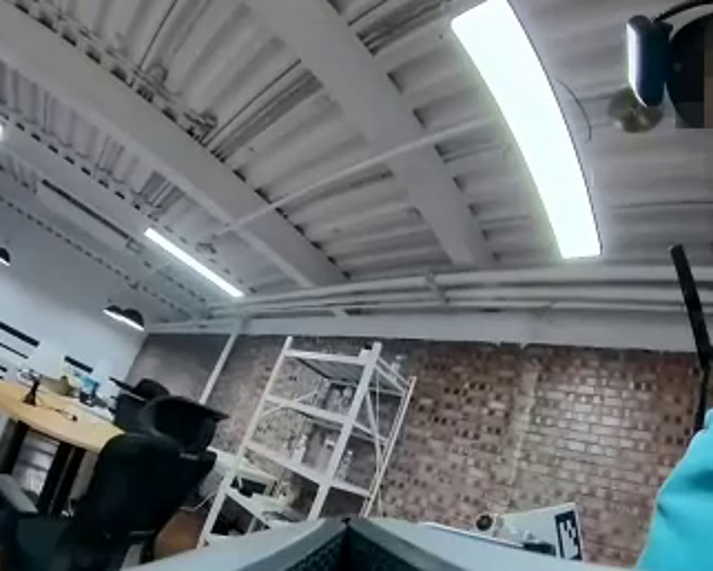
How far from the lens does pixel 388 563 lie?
0.070 metres

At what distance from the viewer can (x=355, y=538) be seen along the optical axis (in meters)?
0.082

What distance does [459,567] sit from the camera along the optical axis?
62 millimetres

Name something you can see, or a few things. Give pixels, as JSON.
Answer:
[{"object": "wooden table", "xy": [56, 430]}, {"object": "chair", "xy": [114, 505]}]

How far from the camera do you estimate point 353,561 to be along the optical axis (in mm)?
81

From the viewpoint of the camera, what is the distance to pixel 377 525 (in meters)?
0.084
